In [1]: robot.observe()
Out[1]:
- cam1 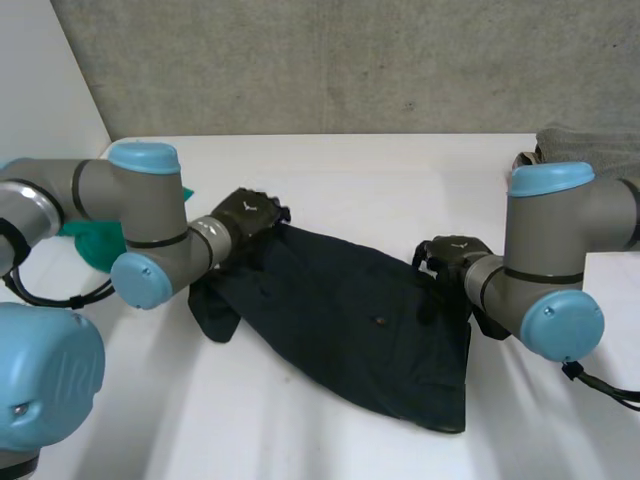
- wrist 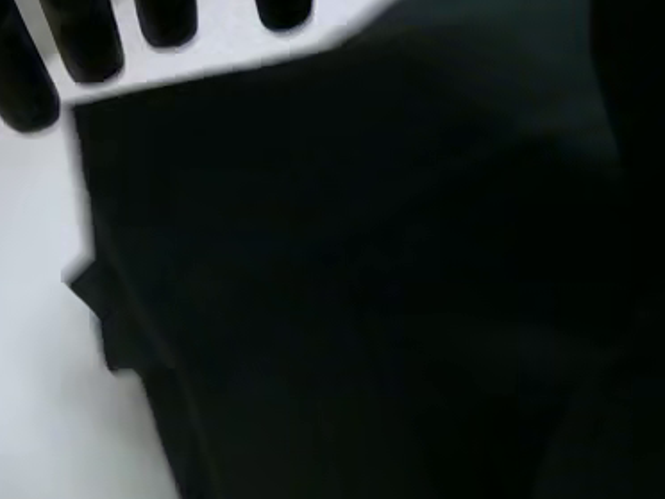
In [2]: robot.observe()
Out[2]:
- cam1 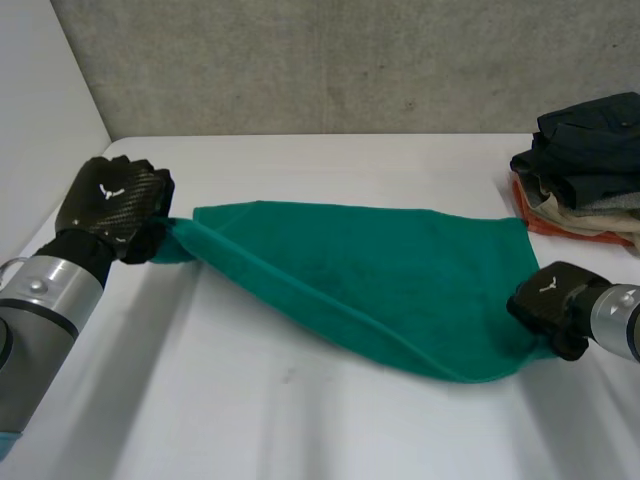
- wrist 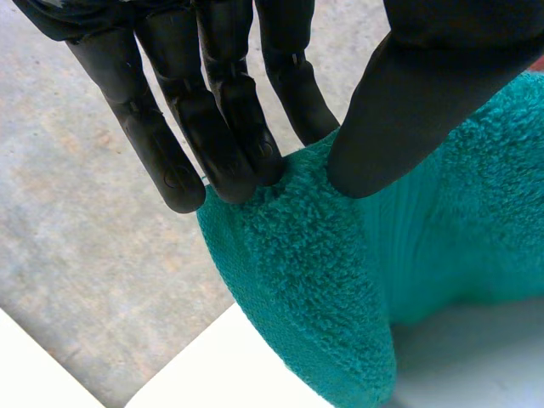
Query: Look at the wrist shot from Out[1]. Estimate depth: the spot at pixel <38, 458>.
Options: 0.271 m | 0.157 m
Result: 0.271 m
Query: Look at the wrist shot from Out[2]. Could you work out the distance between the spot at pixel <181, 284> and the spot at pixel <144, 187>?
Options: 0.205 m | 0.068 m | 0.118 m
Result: 0.205 m
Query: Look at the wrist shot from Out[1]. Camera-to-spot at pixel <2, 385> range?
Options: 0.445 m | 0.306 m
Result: 0.306 m
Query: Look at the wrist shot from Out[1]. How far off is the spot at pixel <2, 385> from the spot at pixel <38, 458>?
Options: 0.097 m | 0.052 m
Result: 0.052 m
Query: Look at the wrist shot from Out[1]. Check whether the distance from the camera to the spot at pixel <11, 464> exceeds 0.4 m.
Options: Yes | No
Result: No
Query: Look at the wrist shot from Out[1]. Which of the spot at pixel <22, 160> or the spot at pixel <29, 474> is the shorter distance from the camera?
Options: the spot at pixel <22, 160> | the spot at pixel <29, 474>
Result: the spot at pixel <29, 474>
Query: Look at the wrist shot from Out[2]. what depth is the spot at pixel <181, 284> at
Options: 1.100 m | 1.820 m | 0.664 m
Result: 0.664 m
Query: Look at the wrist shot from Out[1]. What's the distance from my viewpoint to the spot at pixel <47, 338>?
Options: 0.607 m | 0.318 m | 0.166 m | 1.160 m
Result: 0.318 m
